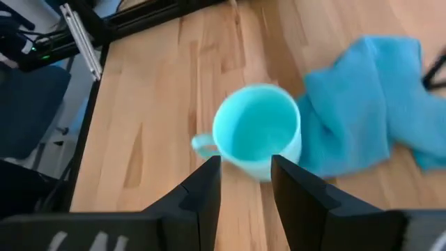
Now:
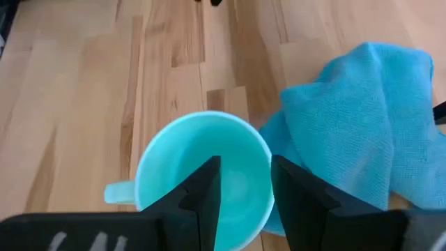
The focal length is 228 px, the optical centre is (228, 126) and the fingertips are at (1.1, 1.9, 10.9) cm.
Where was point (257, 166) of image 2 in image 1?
[291, 126]
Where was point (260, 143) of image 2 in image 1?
[293, 108]
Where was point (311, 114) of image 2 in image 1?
[327, 89]
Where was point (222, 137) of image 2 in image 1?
[266, 105]
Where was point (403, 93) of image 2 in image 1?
[394, 69]
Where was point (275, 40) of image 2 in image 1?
[297, 45]
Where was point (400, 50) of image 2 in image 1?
[392, 40]
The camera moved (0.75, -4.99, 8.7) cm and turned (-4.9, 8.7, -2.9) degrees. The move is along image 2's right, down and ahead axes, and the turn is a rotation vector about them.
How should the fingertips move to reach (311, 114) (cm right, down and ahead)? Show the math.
In image 1: (327, 89)
Lens distortion: small
Without the rotation = (327, 89) rotated by (4.9, -8.7, 2.9) degrees = (291, 75)
Parallax in y = 75 − 114 = -39 px
Pixels from centre = 75 − 126 = -51 px
Depth = (focal length × move down − pixels from centre × move ahead) / parallax = (228 × (-4.99) − (-51) × 8.7) / (-39) = (-1137.72 − (-443.7)) / (-39) = -694.02 / (-39) = 17.8 cm
Right of the camera = (x − centre x) × depth / focal length = (311 − 228) × 17.8 / 228 = 6.5 cm
Down from the camera = (y − centre y) × depth / focal length = (114 − 126) × 17.8 / 228 = -0.9 cm
Offset = (right, down, depth) − fingertips = (6.5, -0.9, 17.8) − (1.1, 1.9, 10.9) = (5.4, -2.8, 6.9) cm
Is that point where the fingertips would close? no
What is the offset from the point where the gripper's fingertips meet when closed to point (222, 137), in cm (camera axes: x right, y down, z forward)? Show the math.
In image 1: (266, 105)
Lens distortion: small
Without the rotation = (266, 105) rotated by (4.9, -8.7, 2.9) degrees = (233, 87)
Parallax in y = 87 − 137 = -50 px
Pixels from centre = 87 − 126 = -39 px
Depth = (focal length × move down − pixels from centre × move ahead) / parallax = (228 × (-4.99) − (-39) × 8.7) / (-50) = (-1137.72 − (-339.3)) / (-50) = -798.42 / (-50) = 16.0 cm
Right of the camera = (x − centre x) × depth / focal length = (222 − 228) × 16.0 / 228 = -0.4 cm
Down from the camera = (y − centre y) × depth / focal length = (137 − 126) × 16.0 / 228 = 0.8 cm
Offset = (right, down, depth) − fingertips = (-0.4, 0.8, 16.0) − (1.1, 1.9, 10.9) = (-1.5, -1.1, 5.1) cm
Is that point where the fingertips would close? no
